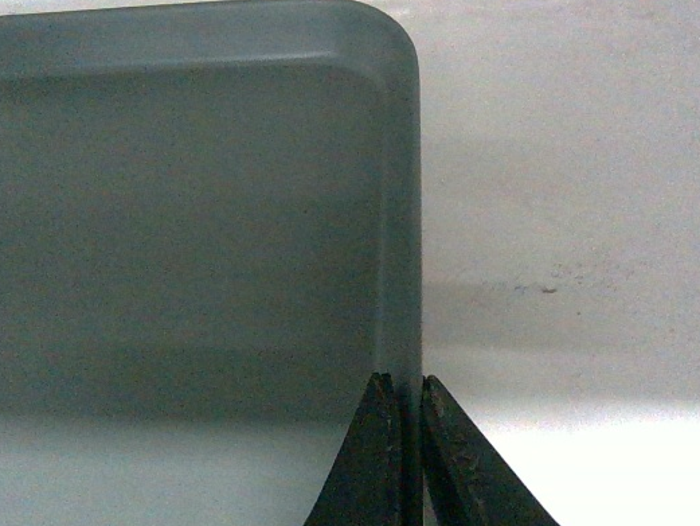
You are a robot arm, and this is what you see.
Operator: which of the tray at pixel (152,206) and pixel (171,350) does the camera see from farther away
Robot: Between the tray at pixel (152,206) and pixel (171,350), the object deeper in the scene is the tray at pixel (152,206).
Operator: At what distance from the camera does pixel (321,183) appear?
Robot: The camera's distance to pixel (321,183) comes out to 14.0 centimeters.
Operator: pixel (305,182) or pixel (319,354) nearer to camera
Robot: Comparing pixel (305,182) with pixel (319,354), the nearer to the camera is pixel (319,354).
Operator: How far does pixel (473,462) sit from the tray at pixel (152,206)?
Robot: The 3D distance between the tray at pixel (152,206) and pixel (473,462) comes to 10.6 centimeters.
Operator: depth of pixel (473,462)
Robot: From the lens, pixel (473,462) is about 7.5 centimeters away.
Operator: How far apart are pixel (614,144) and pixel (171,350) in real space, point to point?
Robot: The segment joining pixel (614,144) and pixel (171,350) has a length of 16.2 centimeters.
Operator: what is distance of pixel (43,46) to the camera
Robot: Pixel (43,46) sits 18.5 centimeters from the camera.
